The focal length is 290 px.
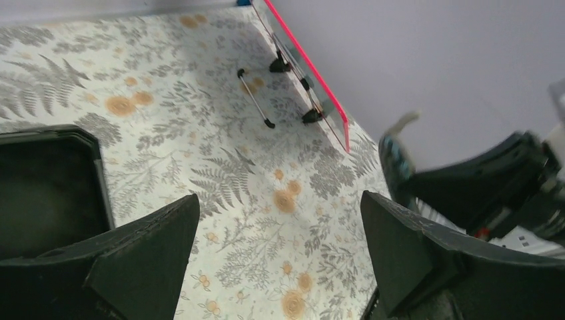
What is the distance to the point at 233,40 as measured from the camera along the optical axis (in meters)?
0.69

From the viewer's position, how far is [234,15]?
2.439ft

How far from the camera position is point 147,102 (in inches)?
18.94

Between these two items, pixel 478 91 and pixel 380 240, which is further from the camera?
pixel 478 91

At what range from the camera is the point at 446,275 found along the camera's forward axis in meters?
0.07

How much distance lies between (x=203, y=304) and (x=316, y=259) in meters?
0.20

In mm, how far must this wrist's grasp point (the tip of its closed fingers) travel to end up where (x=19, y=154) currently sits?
196

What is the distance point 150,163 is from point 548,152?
18.57 inches

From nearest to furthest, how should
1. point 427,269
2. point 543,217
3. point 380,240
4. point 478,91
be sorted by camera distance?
point 427,269, point 380,240, point 543,217, point 478,91

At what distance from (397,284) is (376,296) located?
485mm

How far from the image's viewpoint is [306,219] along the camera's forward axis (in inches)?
20.92

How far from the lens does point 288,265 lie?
46.5 cm

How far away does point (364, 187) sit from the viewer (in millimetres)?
663

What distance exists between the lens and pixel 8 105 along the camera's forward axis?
1.220 ft

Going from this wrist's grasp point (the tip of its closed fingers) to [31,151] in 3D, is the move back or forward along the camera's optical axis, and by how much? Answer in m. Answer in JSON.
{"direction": "forward", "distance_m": 0.057}

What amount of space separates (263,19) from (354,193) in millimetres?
543

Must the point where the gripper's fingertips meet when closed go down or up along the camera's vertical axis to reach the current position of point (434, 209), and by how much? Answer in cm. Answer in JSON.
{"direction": "down", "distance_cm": 3.1}

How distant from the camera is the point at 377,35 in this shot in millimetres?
725

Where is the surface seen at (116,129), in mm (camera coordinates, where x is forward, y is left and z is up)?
(431, 254, 52)

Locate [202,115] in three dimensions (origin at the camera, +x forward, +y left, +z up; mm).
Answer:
(526, 150, 88)

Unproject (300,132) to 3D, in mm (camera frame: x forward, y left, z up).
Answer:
(643, -36, 69)

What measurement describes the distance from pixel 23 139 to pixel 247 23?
2.168 ft

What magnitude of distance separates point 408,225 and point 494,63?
71.3cm

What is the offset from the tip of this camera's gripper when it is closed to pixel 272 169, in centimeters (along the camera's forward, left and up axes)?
(40.0, 1.9, 0.6)

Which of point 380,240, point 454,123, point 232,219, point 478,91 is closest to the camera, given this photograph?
point 380,240

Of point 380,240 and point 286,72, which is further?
point 286,72

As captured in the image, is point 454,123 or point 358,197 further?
point 454,123
